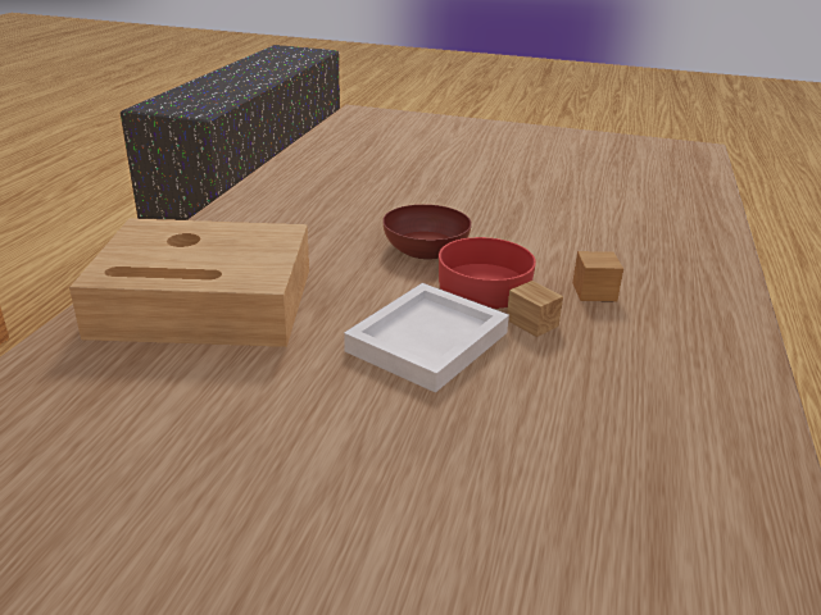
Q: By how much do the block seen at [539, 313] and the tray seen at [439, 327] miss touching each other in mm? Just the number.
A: 14
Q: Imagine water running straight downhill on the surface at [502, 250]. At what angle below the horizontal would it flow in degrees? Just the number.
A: 87
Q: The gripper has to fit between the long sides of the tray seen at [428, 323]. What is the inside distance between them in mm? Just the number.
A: 67
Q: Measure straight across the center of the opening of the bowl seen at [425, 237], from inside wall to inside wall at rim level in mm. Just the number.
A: 84
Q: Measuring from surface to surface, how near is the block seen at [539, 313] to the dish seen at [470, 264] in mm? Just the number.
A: 11
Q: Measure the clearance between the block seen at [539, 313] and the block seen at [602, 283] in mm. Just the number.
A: 48
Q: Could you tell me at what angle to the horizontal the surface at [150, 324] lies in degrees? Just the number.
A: 90
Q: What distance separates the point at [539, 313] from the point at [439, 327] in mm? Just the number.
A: 80
